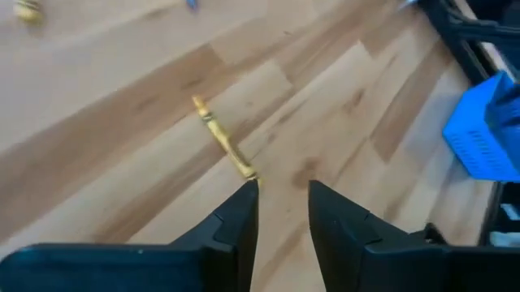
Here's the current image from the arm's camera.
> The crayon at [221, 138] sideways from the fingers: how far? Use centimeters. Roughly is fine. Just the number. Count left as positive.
+4
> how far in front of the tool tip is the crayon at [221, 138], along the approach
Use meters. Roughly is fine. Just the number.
0.11
